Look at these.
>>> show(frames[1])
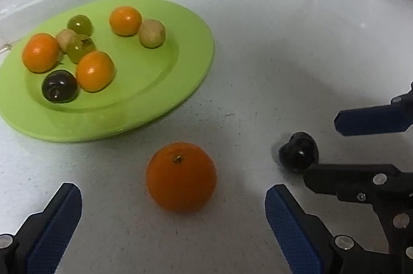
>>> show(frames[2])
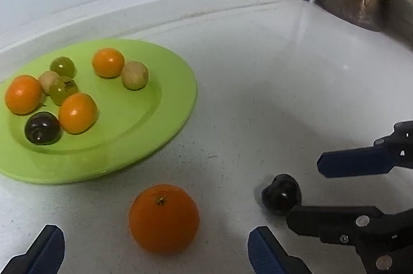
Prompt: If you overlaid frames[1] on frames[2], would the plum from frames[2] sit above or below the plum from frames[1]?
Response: Below

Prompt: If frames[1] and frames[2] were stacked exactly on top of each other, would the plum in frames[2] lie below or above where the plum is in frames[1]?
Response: Below

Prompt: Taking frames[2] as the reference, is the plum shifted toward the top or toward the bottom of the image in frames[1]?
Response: Toward the top

